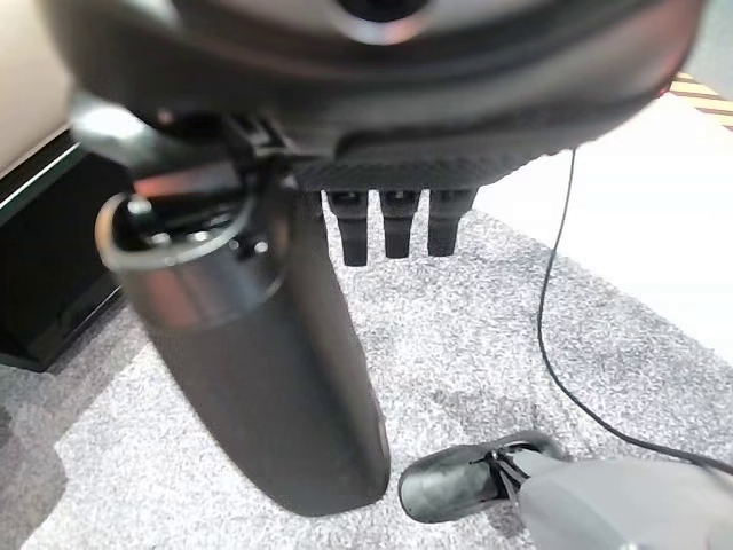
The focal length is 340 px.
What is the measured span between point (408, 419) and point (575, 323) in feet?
0.832

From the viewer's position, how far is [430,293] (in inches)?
19.00

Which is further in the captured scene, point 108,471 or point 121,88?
point 108,471

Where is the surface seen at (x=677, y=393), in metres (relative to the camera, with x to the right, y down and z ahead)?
(0.374, 0.128, 0.411)

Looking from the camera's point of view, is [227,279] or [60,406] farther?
[60,406]

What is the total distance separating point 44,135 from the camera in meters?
0.348

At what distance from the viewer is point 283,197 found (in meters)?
0.066

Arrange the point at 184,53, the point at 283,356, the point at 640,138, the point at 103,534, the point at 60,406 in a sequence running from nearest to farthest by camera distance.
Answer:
the point at 184,53
the point at 283,356
the point at 103,534
the point at 60,406
the point at 640,138

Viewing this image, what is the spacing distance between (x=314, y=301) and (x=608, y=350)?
1.610 feet

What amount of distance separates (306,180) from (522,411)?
433 millimetres

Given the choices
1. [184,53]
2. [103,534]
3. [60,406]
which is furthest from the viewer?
[60,406]

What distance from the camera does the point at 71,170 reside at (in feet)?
1.197

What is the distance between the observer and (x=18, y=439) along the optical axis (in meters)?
0.421

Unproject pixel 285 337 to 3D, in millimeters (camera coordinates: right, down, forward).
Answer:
(-16, 10, 68)

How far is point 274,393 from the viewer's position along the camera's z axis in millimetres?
72

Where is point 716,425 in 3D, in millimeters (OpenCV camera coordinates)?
(406, 160, 393)

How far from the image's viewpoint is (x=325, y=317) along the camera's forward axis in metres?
0.076

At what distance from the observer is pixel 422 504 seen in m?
0.368

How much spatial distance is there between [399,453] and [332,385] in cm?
36.4

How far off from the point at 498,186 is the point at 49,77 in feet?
1.881

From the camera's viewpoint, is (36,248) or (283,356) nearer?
(283,356)

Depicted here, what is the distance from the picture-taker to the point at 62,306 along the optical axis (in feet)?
1.427

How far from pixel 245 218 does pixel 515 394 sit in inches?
17.36
